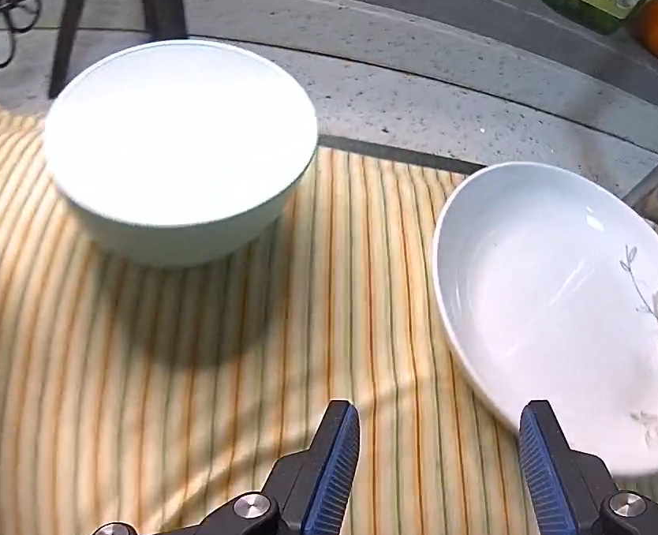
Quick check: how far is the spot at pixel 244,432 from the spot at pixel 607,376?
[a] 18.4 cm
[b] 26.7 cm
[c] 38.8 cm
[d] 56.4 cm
a
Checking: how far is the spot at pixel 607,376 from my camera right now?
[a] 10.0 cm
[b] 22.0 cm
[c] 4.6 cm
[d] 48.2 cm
b
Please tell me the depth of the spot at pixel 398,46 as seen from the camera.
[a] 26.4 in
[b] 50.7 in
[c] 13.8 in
c
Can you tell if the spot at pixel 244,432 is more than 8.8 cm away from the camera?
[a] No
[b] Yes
b
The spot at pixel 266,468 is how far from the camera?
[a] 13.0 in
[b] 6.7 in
b
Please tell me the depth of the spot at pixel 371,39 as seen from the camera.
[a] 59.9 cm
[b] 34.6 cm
b
